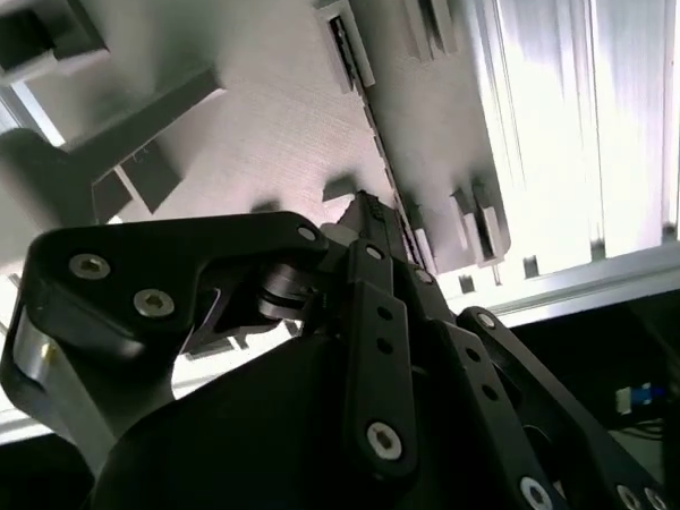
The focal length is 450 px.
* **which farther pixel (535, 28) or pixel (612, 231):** Pixel (612, 231).
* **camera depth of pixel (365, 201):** 16.3 cm.
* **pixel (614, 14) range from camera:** 19.9 cm.
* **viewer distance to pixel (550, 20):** 20.1 cm.
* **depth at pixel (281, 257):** 10.8 cm.
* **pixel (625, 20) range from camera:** 20.0 cm.
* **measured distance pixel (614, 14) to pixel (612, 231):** 11.6 cm.
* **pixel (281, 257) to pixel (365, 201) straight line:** 6.3 cm.
